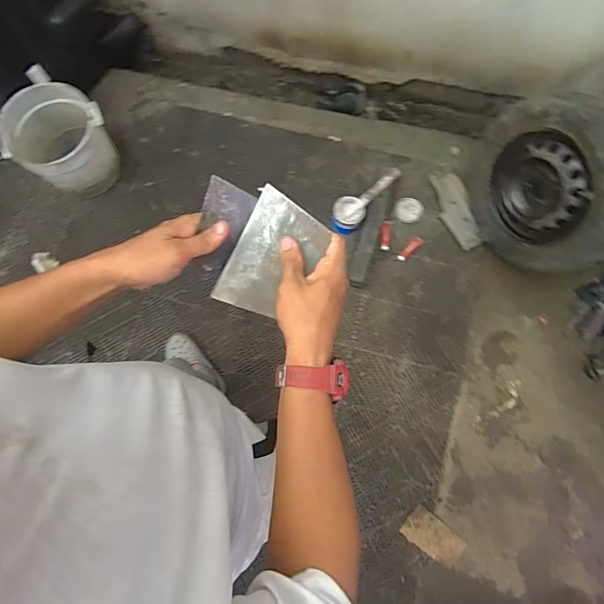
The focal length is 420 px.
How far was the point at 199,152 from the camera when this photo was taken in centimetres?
174.0

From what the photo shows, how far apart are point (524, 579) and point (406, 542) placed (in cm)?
40.9

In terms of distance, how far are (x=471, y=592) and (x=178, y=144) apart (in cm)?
197.0

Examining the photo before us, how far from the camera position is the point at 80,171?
1497mm

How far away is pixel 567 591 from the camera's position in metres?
1.395

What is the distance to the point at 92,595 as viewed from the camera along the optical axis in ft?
0.688

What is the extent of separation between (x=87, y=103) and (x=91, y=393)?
1.451 metres

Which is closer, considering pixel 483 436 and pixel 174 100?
pixel 483 436

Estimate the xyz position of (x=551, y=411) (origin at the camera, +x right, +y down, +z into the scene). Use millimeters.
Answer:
(898, 394, 1509)

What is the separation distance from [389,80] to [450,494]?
1663 mm

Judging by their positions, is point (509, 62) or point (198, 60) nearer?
point (509, 62)

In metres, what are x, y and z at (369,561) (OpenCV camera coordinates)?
(0.227, 0.878, 1.415)

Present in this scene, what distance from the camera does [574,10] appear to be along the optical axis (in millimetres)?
1343

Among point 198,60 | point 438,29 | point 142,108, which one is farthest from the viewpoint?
point 198,60

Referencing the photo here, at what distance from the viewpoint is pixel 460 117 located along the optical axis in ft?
6.271

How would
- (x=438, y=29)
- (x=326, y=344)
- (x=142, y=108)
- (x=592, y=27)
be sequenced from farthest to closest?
(x=142, y=108)
(x=438, y=29)
(x=592, y=27)
(x=326, y=344)

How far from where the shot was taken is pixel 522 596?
1.386 meters

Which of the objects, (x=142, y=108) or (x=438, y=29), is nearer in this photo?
(x=438, y=29)

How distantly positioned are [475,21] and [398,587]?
196.9 centimetres

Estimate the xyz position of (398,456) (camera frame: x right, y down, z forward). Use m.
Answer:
(0.335, 0.538, 1.459)

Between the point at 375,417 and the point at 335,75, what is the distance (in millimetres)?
1458

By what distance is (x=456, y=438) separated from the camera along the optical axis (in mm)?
1504

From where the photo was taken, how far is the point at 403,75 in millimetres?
1759
